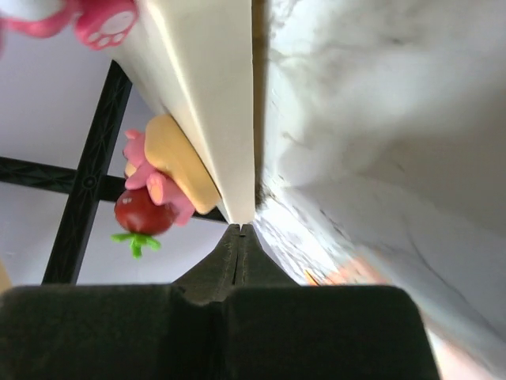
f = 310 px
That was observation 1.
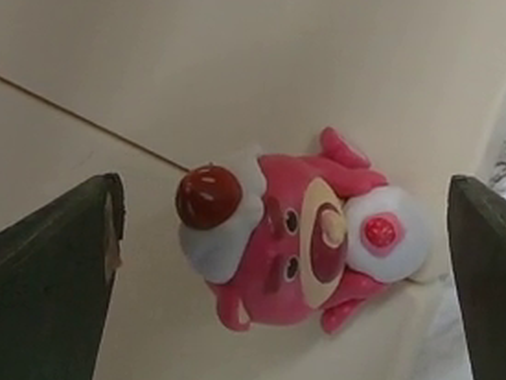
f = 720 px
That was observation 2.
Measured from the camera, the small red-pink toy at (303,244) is 14.9 cm away.
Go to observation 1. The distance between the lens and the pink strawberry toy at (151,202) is 15.5 cm.
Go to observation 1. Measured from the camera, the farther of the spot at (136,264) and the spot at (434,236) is the spot at (136,264).
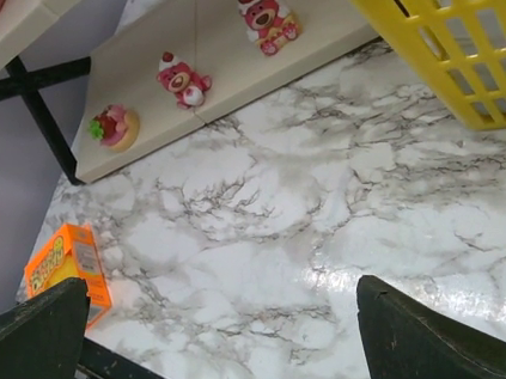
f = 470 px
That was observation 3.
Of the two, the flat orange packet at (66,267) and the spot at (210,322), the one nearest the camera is the spot at (210,322).
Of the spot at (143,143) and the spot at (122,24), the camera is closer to the spot at (143,143).
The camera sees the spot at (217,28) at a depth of 61.0 cm.
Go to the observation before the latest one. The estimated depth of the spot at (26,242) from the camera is 11.0 cm.
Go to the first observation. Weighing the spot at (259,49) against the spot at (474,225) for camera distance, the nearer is the spot at (474,225).
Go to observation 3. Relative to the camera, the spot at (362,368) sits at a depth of 36.7 cm.
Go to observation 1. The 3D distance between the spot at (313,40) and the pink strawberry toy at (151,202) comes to 11.4 cm.
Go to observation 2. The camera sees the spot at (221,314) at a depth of 15.5 cm.
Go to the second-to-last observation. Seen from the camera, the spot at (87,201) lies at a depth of 13.3 cm.
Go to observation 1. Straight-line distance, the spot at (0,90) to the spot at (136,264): 24.9 cm.
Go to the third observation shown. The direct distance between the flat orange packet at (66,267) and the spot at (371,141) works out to 40.5 cm.
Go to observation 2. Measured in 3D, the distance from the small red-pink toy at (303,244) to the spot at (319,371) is 6.4 cm.
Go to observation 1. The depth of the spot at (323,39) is 6.7 cm.
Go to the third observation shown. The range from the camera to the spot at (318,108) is 49.7 cm.
